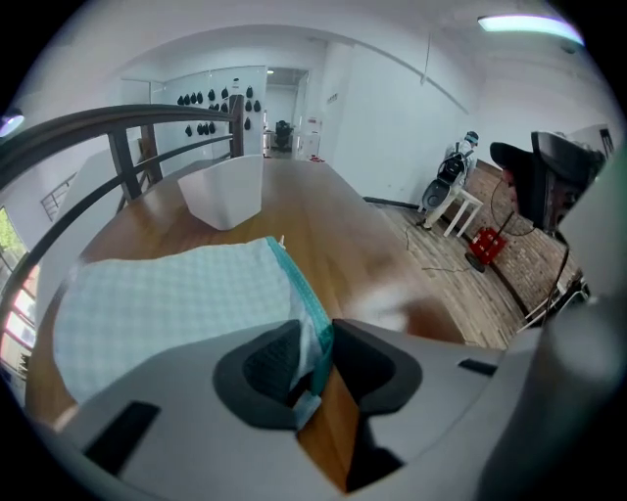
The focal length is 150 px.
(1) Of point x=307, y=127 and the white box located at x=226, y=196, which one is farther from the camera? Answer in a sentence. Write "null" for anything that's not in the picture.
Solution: Given the white box located at x=226, y=196 and point x=307, y=127, the farther one from the lens is point x=307, y=127.
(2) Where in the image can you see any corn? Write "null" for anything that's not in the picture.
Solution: null
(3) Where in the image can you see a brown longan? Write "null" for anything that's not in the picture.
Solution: null
